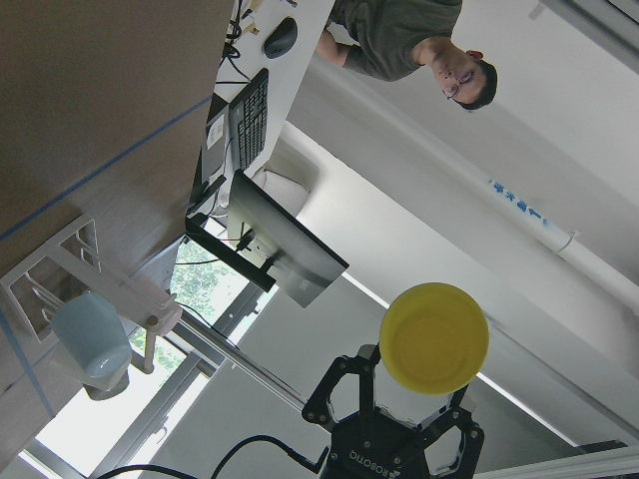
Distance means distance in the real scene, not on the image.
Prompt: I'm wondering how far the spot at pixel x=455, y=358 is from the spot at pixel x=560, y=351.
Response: 2434 millimetres

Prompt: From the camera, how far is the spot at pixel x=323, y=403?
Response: 417 millimetres

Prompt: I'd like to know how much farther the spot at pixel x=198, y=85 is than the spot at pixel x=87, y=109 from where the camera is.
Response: 177 millimetres

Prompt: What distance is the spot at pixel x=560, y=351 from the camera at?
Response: 2457 millimetres

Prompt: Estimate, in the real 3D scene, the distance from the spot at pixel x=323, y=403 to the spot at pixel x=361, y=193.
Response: 2057 millimetres

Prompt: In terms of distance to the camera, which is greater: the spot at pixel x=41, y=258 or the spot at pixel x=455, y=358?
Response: the spot at pixel x=41, y=258

